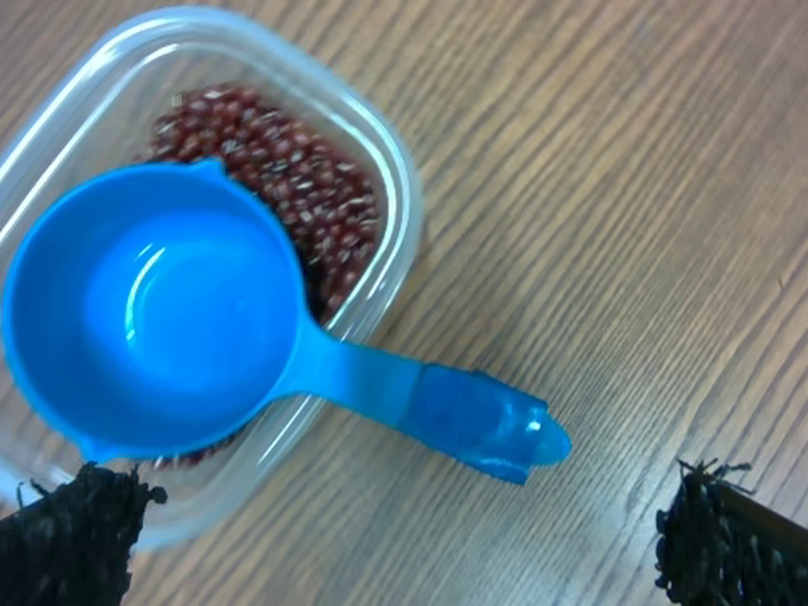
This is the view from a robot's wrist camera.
approach-axis distance from the jaw tips to the small blue scoop (millimetres)	108
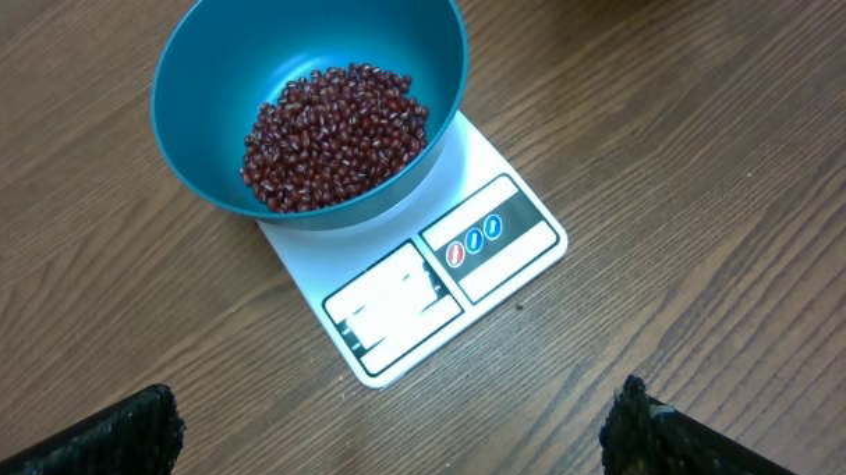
approach-axis distance from the jaw tips to the blue bowl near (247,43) (millimetres)	238
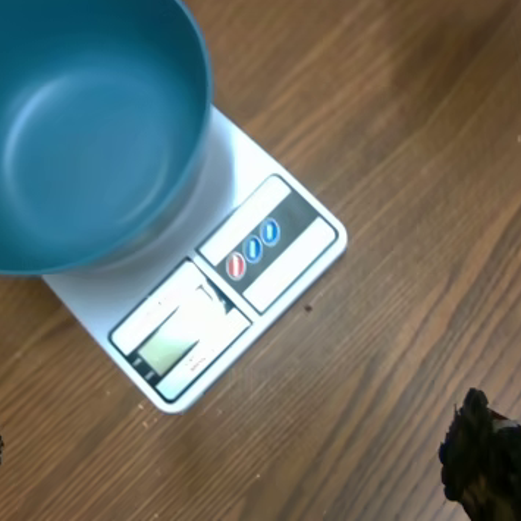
approach-axis distance from the jaw tips to the scale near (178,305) (millimetres)	169
